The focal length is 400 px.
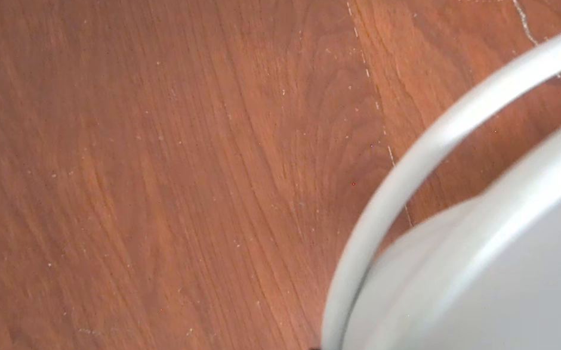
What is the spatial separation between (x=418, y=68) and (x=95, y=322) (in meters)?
0.242

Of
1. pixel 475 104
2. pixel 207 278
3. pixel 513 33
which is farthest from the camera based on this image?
pixel 207 278

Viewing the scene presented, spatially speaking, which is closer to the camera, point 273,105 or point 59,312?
point 273,105

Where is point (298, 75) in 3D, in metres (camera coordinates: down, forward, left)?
(-0.057, 0.240, -0.012)

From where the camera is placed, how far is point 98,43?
0.262 metres

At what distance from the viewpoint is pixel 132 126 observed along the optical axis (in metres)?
0.261

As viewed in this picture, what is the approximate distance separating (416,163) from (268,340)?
20.1 centimetres

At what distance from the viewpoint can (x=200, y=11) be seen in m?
0.249

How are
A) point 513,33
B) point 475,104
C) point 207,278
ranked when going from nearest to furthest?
point 475,104
point 513,33
point 207,278

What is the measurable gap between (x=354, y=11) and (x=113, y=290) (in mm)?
215

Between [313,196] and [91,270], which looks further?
[91,270]

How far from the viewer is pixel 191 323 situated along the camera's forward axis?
0.858 ft

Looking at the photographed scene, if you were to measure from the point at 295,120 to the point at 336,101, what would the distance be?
0.089ft

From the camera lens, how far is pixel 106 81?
0.860 feet

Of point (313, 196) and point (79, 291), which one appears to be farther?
point (79, 291)

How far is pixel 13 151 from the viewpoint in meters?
0.276

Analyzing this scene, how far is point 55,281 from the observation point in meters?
0.276

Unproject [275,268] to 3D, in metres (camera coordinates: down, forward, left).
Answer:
(0.051, 0.250, 0.001)

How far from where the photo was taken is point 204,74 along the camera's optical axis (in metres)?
0.250

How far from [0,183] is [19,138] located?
2.9 centimetres

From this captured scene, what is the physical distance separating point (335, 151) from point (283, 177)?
3.5 centimetres

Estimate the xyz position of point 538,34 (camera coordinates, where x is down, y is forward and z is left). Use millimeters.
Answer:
(-77, 212, -152)

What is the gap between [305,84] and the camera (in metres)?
0.239
